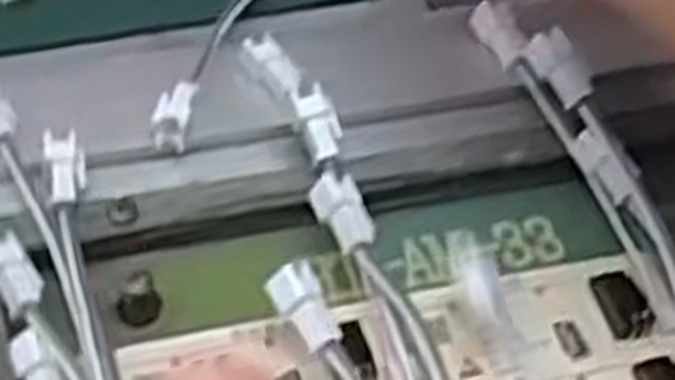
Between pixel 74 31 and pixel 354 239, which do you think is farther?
pixel 74 31

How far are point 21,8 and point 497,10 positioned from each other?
0.13 meters

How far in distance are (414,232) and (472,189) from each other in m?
0.02

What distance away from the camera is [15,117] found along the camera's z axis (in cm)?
30.5

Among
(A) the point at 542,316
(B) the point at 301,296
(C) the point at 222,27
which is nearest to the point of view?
(B) the point at 301,296

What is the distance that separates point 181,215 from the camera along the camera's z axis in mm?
302

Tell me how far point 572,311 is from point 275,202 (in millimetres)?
74

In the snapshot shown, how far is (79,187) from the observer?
0.29 metres

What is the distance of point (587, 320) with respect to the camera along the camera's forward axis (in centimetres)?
30.1

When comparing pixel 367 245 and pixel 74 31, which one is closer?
pixel 367 245

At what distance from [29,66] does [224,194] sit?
6.4 cm

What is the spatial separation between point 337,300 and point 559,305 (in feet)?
0.17

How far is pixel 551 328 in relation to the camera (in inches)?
11.78

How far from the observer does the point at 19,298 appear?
0.27 meters

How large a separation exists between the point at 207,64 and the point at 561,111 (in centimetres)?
8.9

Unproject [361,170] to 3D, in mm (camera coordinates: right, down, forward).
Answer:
(6, -5, 313)

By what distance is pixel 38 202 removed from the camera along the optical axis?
296 millimetres

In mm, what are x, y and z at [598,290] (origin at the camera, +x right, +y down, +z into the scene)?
(61, 24, 307)

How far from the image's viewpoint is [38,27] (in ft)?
1.13

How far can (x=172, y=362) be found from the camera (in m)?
0.28

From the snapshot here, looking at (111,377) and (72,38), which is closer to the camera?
(111,377)

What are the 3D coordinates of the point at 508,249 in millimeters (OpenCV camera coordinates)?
(41, 14, 315)

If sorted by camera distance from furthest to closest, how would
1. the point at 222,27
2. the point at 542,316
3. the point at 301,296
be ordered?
the point at 222,27, the point at 542,316, the point at 301,296
